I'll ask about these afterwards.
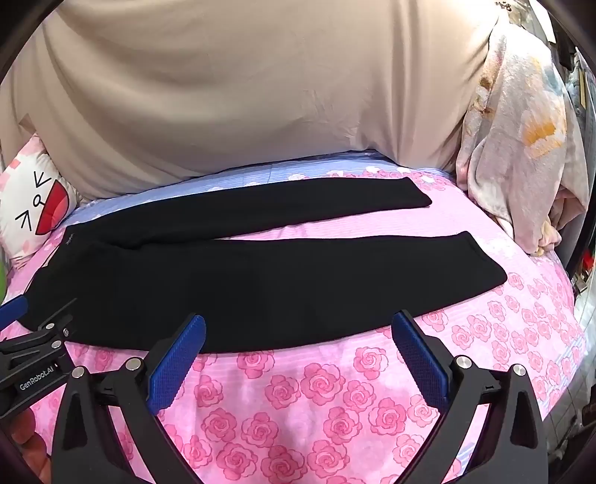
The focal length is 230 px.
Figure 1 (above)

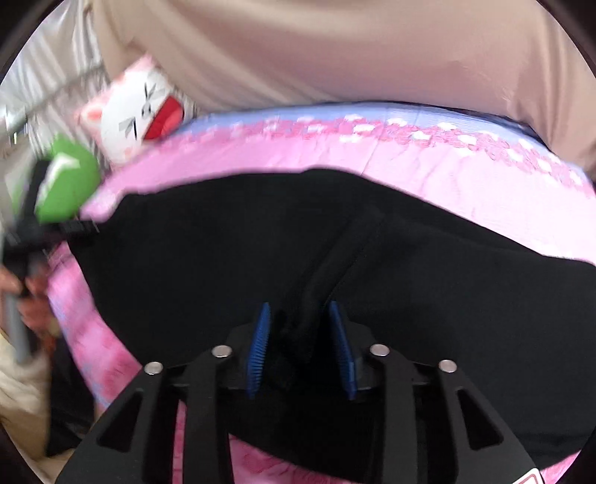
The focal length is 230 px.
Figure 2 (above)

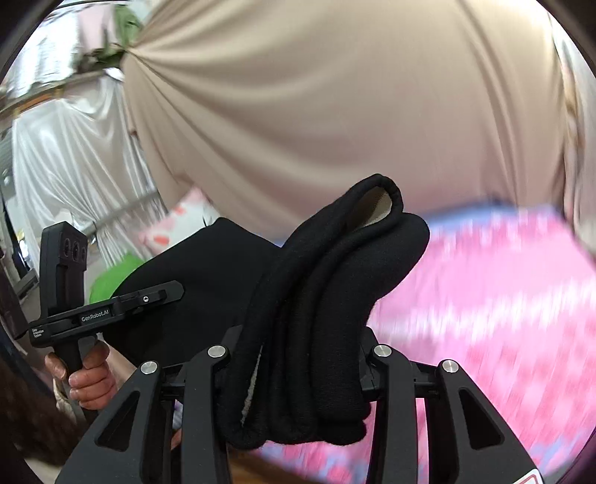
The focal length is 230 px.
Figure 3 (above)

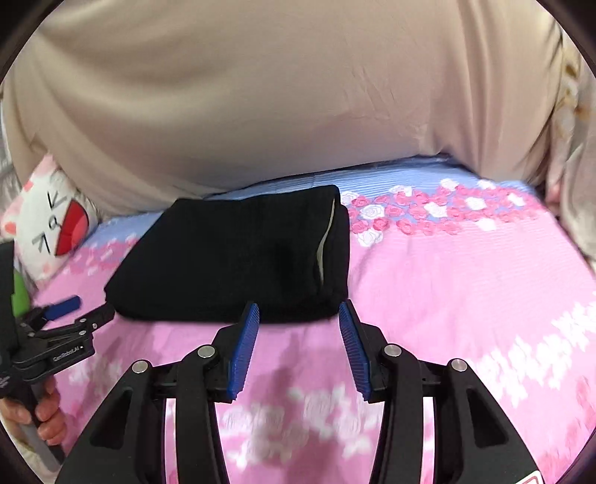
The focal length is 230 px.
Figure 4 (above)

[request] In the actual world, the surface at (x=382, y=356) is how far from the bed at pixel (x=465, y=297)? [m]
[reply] 0.187 metres
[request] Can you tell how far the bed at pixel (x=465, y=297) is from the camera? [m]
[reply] 0.193 metres
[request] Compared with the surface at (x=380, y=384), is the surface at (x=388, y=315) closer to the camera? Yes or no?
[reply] No
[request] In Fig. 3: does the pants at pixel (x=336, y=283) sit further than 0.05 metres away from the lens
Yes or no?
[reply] Yes
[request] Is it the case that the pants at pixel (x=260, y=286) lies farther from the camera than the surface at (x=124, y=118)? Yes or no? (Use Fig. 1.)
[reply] No
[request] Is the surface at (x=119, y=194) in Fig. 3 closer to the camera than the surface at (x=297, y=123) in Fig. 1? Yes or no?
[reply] No
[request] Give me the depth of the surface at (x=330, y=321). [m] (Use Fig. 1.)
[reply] 0.228 metres
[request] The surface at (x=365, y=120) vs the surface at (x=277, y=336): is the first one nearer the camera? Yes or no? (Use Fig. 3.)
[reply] No
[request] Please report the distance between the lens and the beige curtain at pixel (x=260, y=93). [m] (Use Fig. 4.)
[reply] 0.262 metres
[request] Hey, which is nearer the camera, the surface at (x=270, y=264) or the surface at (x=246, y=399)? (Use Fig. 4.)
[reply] The surface at (x=246, y=399)
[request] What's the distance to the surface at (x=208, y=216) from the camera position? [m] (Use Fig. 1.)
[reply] 0.380 metres
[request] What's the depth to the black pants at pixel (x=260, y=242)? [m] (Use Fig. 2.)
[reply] 0.182 metres
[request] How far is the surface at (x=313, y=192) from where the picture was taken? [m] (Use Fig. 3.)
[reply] 0.664 metres
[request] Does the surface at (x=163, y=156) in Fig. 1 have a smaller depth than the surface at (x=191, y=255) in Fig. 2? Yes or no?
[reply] No
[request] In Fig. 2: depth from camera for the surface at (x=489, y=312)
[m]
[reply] 0.105 metres
